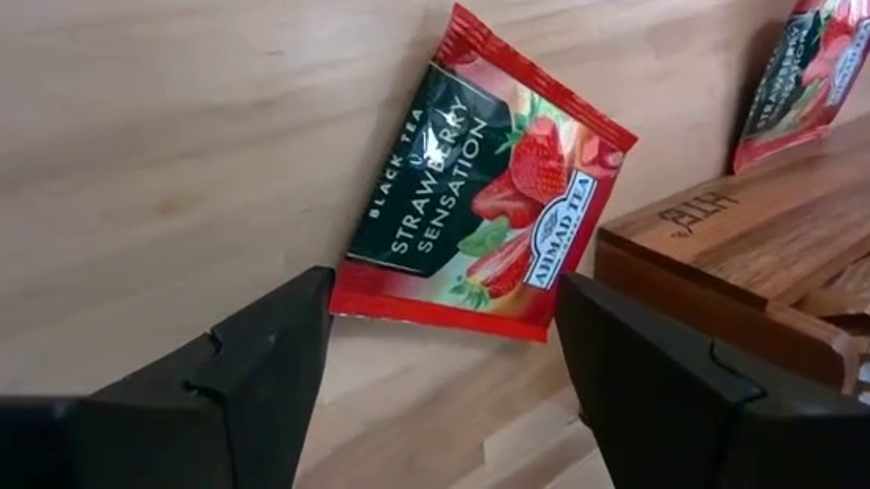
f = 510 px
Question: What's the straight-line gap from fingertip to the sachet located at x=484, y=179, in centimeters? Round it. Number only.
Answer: 3

